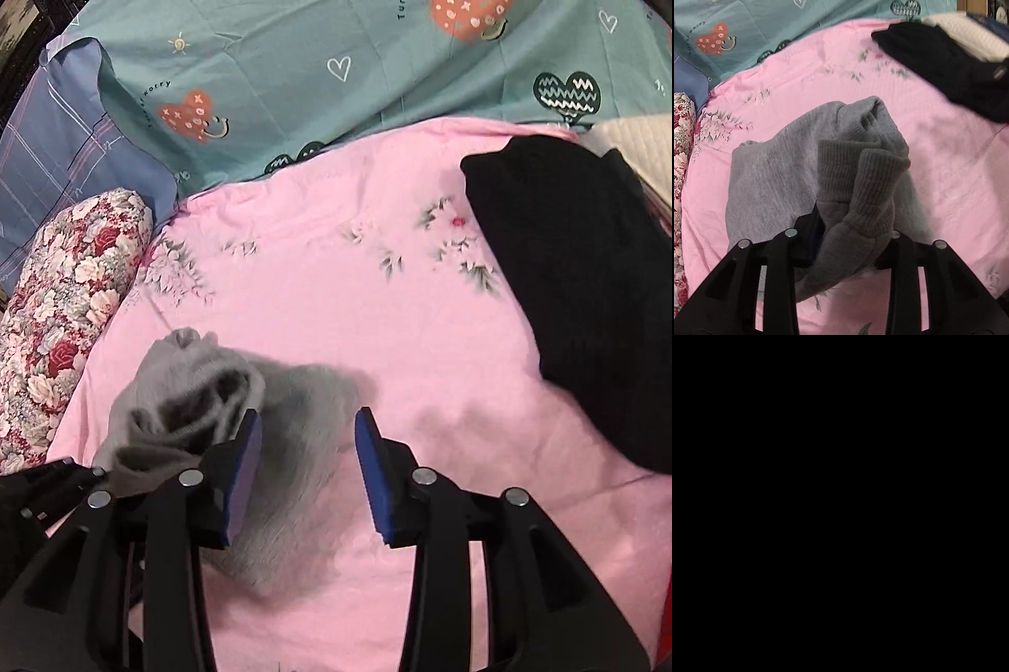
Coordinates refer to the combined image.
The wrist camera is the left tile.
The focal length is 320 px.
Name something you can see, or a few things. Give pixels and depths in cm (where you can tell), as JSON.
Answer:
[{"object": "floral pillow", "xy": [64, 310], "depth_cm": 45.9}, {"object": "black garment", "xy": [597, 289]}, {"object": "blue plaid pillow", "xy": [64, 155], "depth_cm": 52.9}, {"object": "teal blanket", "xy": [314, 78], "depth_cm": 41.6}]

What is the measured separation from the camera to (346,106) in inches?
17.81

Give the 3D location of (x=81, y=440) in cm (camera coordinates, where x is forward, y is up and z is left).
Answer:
(37.1, -16.9, 40.4)

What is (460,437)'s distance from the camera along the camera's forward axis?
21.7 cm

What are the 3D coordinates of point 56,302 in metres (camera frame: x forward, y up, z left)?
(0.462, 0.071, 0.563)

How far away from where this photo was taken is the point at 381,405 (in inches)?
10.17

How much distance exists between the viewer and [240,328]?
0.378m

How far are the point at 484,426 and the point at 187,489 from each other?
21.6 centimetres

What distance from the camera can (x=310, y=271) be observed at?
1.279 ft

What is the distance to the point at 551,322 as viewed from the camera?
231mm

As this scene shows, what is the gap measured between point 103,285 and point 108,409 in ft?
0.934

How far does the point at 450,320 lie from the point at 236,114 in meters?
0.548

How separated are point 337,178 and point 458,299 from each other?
0.975 feet

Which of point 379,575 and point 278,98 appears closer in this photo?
point 379,575

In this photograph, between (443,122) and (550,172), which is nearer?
(550,172)

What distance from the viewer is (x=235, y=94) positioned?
0.450 m

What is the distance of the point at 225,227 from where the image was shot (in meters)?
0.522

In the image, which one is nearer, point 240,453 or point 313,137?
point 240,453
